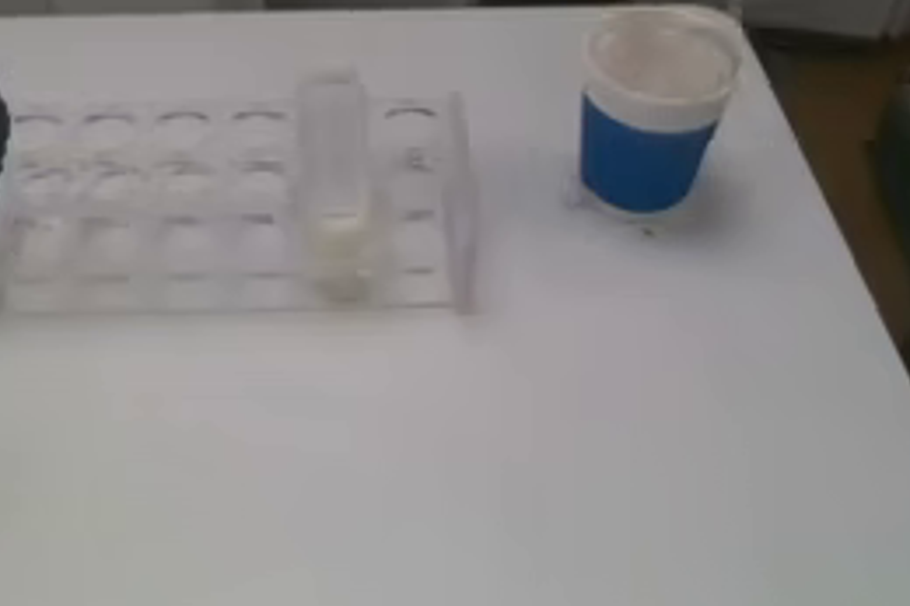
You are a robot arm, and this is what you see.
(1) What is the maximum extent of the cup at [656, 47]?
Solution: ~0.10 metres.
